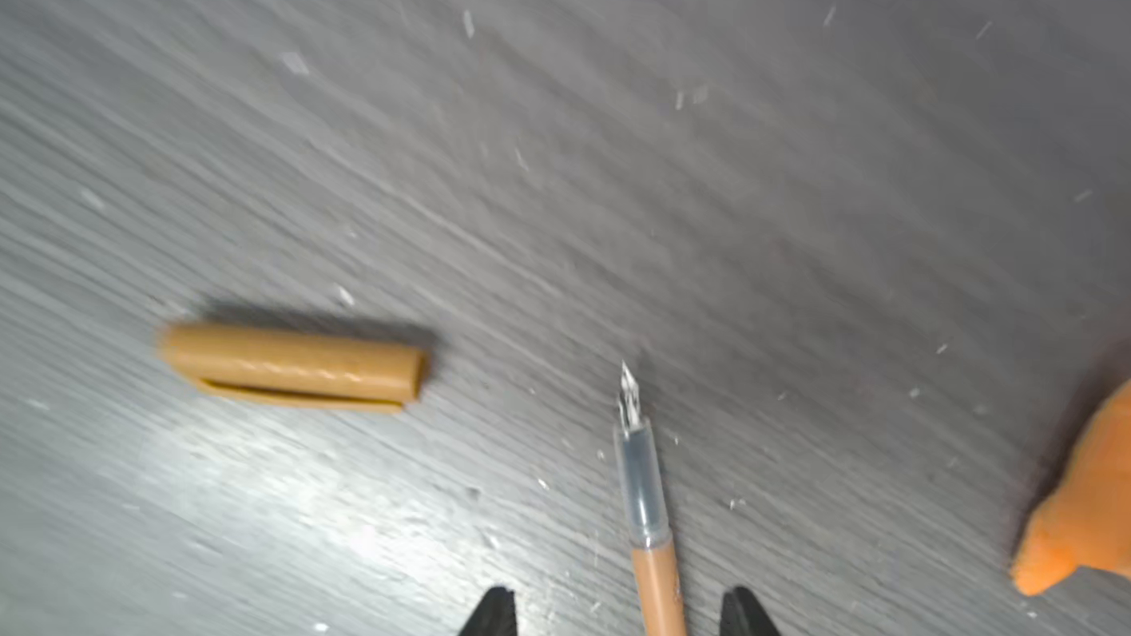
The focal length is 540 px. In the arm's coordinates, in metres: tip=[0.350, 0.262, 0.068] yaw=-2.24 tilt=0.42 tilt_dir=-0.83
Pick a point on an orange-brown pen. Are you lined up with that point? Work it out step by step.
Orange-brown pen: at (653, 555)
Where the gripper would land: (602, 490)
Offset right in the image ≈ 0.013 m
Offset up in the image ≈ -0.013 m
Image right, in the arm's axes = (cos(yaw), sin(yaw)) = (cos(-2.24), sin(-2.24)) = (-0.620, -0.784)
Image up, in the arm's axes = (-sin(yaw), cos(yaw)) = (0.784, -0.620)
Move = offset right × image right + offset up × image up = 0.013 × (-0.620, -0.784) + (-0.013) × (0.784, -0.620) = (-0.018, -0.002) m
New position = tip + move = (0.350, 0.262) + (-0.018, -0.002) = (0.332, 0.260) m
Distance to move = √((-0.018)² + (-0.002)²) = 0.018 m
Lined up (within 0.02 m)? 0.018 < 0.02, so yes
